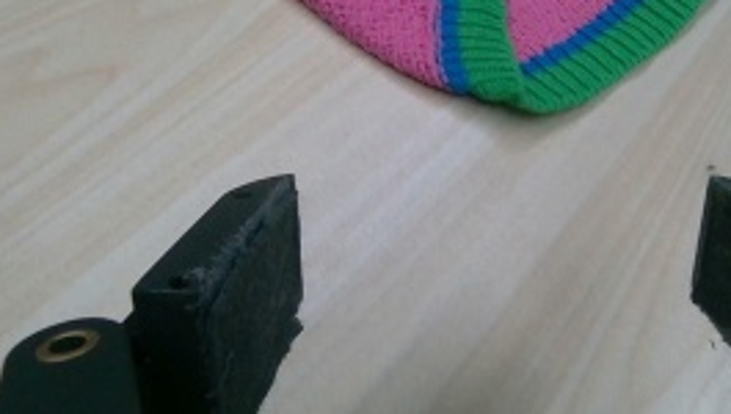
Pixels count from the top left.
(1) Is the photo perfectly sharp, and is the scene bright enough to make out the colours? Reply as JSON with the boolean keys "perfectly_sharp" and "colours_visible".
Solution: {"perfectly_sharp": false, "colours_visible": true}
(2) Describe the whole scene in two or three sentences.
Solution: A pink knitted item with blue stripes and green ribbed edging lies on a pale wood-grain surface, partly cut off by the top of the photo. The dark fingers of a gripper reach in from the lower left and the right edge, with bare surface between them.
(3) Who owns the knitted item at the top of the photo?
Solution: The photo can't tell us who owns it.
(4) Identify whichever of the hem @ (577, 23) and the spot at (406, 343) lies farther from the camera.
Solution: the hem @ (577, 23)
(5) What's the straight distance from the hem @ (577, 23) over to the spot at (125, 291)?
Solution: about 15.8 cm
